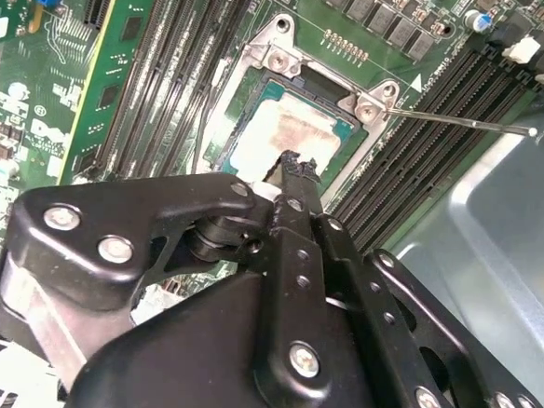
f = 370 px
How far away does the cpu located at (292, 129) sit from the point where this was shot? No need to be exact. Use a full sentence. The range from the camera to the cpu located at (292, 129) is 17 cm.
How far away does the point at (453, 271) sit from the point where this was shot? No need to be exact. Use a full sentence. The range from the camera to the point at (453, 271) is 18 cm.
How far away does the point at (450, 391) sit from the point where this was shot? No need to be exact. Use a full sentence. The range from the camera to the point at (450, 391) is 9 cm.
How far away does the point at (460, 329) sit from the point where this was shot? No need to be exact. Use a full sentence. The range from the camera to the point at (460, 329) is 10 cm.
